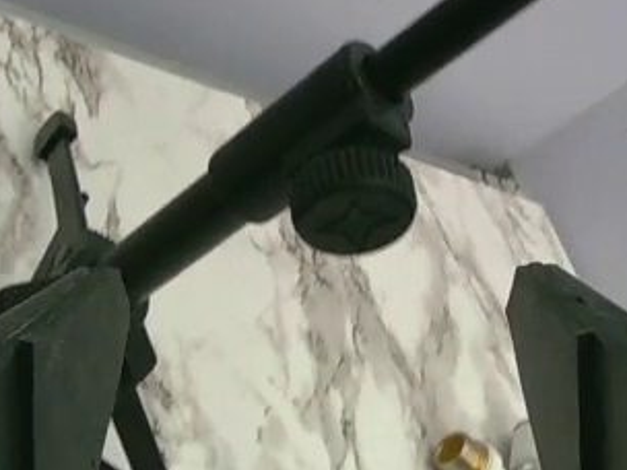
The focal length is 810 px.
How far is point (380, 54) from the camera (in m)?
0.146
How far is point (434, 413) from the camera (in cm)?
40.5
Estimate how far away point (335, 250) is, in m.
0.150
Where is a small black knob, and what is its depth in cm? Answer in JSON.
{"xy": [351, 196], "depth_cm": 14.2}
